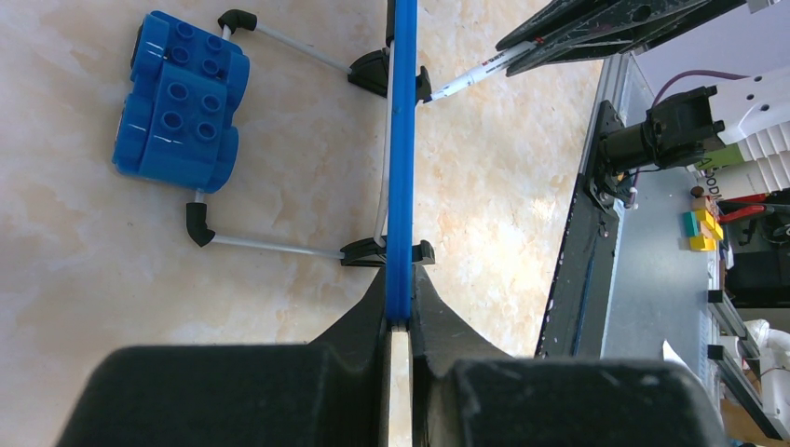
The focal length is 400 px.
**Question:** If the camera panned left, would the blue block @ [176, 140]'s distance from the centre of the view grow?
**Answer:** no

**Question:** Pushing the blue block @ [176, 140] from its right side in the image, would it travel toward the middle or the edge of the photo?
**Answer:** the edge

